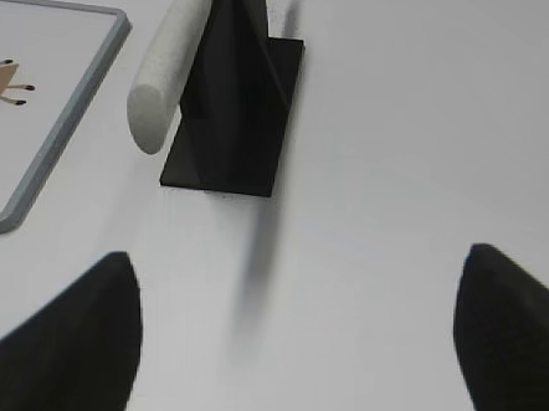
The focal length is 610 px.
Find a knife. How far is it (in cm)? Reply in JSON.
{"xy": [165, 67], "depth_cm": 27.9}
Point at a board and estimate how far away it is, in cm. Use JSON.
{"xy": [3, 87], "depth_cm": 47.1}
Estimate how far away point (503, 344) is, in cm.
9.7
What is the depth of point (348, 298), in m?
0.365
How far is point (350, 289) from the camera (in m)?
0.368
